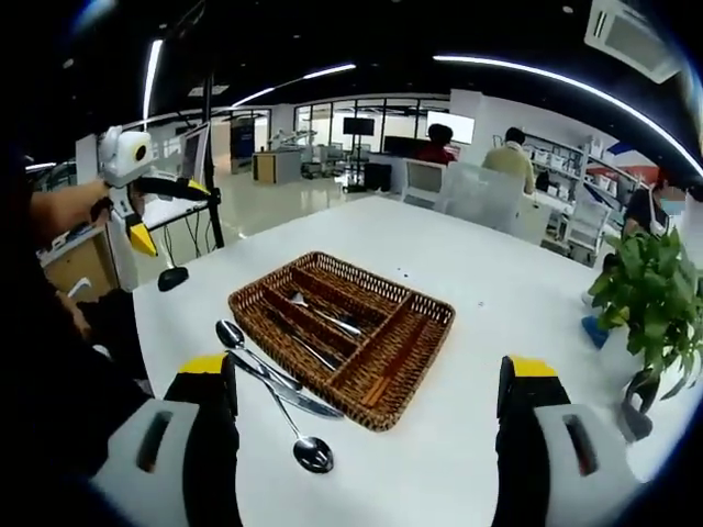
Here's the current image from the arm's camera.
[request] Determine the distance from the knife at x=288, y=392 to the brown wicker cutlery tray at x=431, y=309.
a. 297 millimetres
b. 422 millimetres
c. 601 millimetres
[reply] a
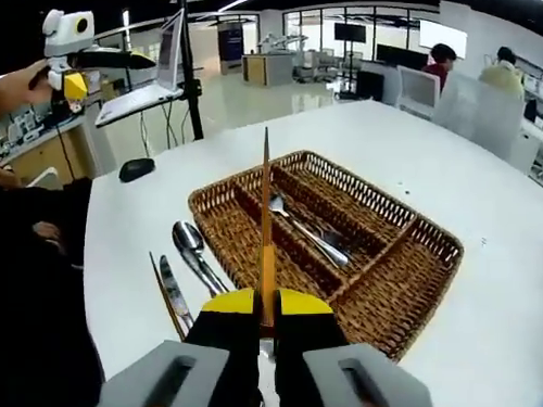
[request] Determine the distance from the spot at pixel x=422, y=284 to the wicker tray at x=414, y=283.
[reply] 14 millimetres
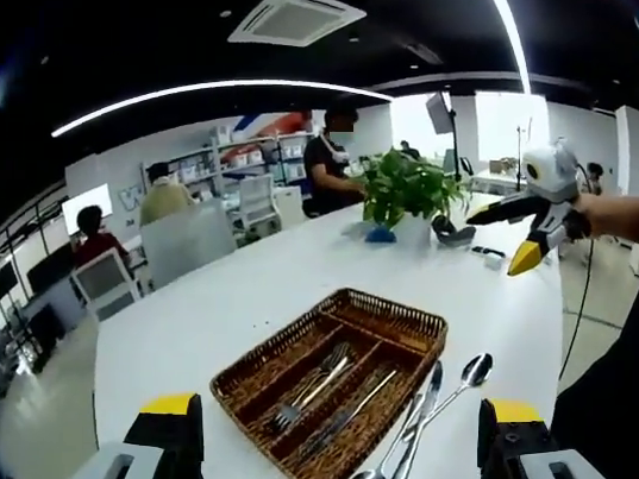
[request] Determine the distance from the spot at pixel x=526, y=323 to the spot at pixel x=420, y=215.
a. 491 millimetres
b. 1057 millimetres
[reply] a
